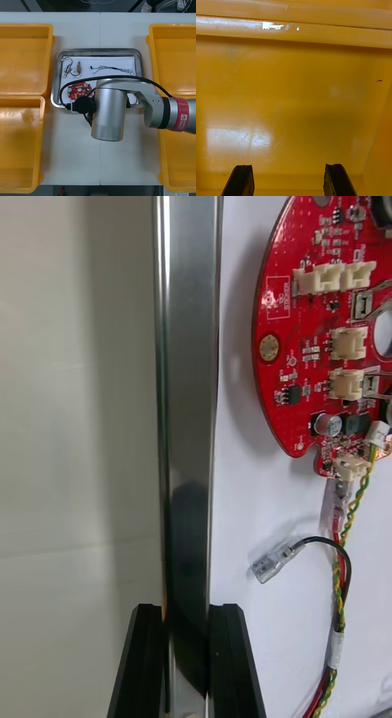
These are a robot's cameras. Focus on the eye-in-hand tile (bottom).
Comparing the spot at pixel x=326, y=322 with the spot at pixel x=57, y=265, the nearer to the camera is the spot at pixel x=57, y=265.
Comparing the spot at pixel x=259, y=531 and the spot at pixel x=41, y=443, the smaller distance from the camera belongs to the spot at pixel x=41, y=443.
The distance between the camera and the spot at pixel x=80, y=278 comes out to 93 mm.
The spot at pixel x=259, y=531 lies at a distance from the spot at pixel x=57, y=265 of about 124 mm.
